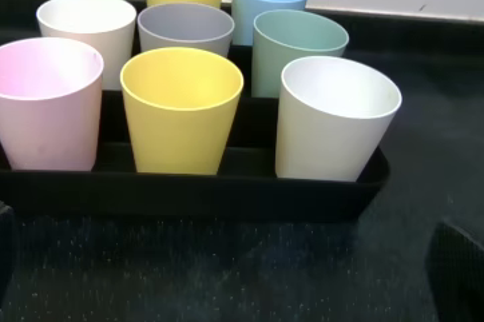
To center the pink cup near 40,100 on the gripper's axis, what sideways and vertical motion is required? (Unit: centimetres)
9.6 cm left / 3.0 cm down.
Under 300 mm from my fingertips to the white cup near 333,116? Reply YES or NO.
YES.
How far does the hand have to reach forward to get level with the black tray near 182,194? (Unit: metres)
0.143 m.
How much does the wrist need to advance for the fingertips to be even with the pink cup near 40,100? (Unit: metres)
0.136 m.
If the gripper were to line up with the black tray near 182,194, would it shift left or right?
Left.
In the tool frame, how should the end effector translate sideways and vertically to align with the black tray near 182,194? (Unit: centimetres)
2.0 cm left / 9.5 cm down.
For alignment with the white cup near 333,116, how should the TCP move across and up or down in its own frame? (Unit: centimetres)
6.6 cm right / 4.1 cm down.
